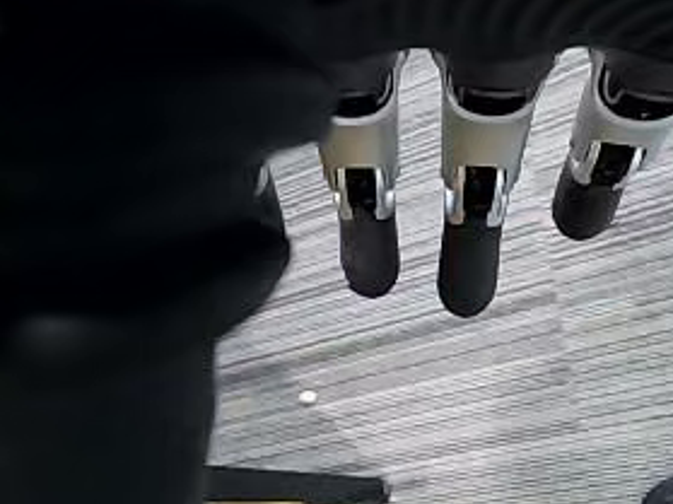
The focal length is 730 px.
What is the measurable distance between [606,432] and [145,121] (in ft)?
1.83

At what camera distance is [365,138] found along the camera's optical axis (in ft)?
0.43

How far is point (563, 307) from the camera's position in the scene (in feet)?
1.91

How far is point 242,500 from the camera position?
476 millimetres

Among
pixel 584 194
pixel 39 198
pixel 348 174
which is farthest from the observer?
pixel 584 194

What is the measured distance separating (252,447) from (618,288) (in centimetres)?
37.9

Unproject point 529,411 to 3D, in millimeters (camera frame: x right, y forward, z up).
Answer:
(157, 573, -130)

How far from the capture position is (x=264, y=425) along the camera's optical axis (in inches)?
27.90

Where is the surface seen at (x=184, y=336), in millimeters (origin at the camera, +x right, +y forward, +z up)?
(-10, 51, -6)

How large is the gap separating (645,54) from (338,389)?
0.60m

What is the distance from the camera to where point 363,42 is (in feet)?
0.21

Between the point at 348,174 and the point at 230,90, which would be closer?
the point at 230,90

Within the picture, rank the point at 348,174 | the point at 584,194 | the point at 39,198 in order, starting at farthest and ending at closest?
1. the point at 584,194
2. the point at 348,174
3. the point at 39,198

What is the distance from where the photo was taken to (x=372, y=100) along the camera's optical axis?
122 mm

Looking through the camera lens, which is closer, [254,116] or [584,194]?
[254,116]

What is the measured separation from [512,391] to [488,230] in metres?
0.44

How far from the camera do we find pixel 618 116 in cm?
13.5

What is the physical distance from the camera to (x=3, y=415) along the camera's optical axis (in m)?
0.05

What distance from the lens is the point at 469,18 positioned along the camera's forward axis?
2.79 inches

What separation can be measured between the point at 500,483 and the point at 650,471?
0.12m

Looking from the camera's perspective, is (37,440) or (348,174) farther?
(348,174)

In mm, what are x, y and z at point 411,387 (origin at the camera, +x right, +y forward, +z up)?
(65, 635, -120)

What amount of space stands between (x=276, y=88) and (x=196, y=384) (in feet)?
0.07
